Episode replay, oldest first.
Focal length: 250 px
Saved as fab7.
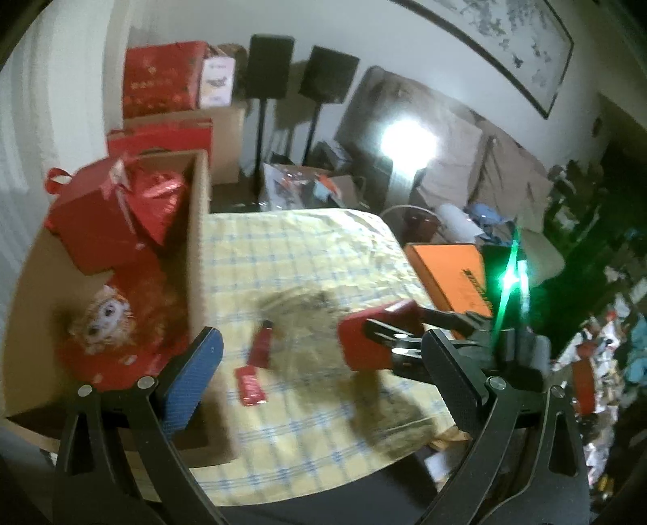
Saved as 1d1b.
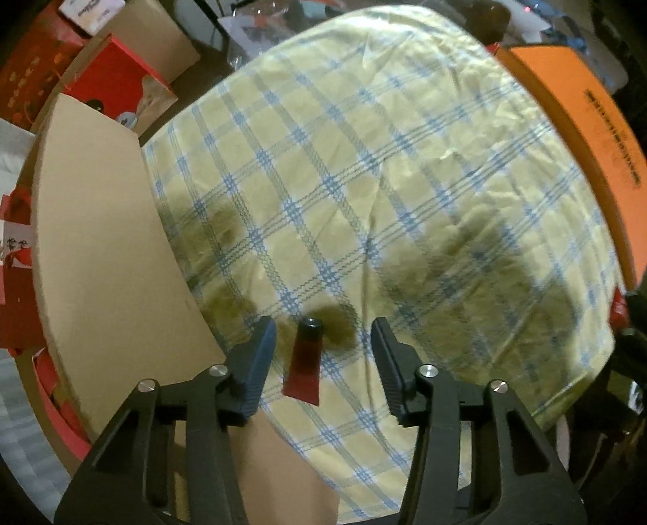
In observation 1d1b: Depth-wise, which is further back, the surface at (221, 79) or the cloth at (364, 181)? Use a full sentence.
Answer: Looking at the surface at (221, 79) and the cloth at (364, 181), the one further back is the surface at (221, 79).
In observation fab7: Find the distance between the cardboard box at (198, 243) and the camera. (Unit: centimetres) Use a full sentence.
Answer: The cardboard box at (198, 243) lies at roughly 20.6 cm from the camera.
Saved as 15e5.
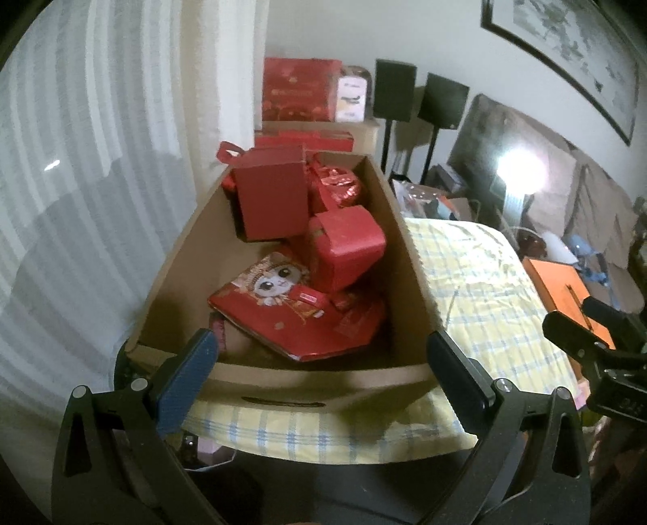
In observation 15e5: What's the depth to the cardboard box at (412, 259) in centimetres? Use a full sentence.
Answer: From the look of it, the cardboard box at (412, 259) is 22.2 cm from the camera.
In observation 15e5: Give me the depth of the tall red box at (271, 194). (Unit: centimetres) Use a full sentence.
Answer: Measured from the camera, the tall red box at (271, 194) is 32.9 cm away.
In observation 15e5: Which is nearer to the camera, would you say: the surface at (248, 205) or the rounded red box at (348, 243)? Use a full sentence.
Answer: Weighing the surface at (248, 205) against the rounded red box at (348, 243) for camera distance, the nearer is the rounded red box at (348, 243).
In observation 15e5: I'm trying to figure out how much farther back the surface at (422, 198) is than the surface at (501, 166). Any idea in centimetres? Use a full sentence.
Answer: Along the optical axis, the surface at (422, 198) is offset behind the surface at (501, 166) by 21.5 cm.
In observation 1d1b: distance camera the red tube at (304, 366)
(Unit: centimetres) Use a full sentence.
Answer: The z-distance from the camera to the red tube at (304, 366) is 14.3 cm.
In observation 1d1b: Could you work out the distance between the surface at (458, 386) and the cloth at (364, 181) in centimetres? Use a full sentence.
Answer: The real-world distance between the surface at (458, 386) and the cloth at (364, 181) is approximately 12.4 cm.
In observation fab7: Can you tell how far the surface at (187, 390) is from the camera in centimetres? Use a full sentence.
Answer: Along the camera's viewing axis, the surface at (187, 390) is 7.3 cm out.
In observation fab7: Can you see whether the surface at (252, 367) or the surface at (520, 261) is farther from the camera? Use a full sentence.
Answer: Checking the surface at (252, 367) against the surface at (520, 261), the farther from the camera turns out to be the surface at (252, 367).
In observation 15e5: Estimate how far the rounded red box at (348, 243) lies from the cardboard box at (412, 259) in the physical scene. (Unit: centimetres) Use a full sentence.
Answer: The segment joining the cardboard box at (412, 259) and the rounded red box at (348, 243) has a length of 6.4 cm.
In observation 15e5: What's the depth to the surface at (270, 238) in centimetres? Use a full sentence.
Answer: Relative to the camera, the surface at (270, 238) sits at a depth of 37.6 cm.
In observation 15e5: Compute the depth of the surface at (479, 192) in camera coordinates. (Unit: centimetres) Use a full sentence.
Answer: The distance from the camera to the surface at (479, 192) comes out to 83.3 cm.
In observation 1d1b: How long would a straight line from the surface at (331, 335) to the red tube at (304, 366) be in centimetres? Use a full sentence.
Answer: From the surface at (331, 335) to the red tube at (304, 366) it is 2.6 cm.
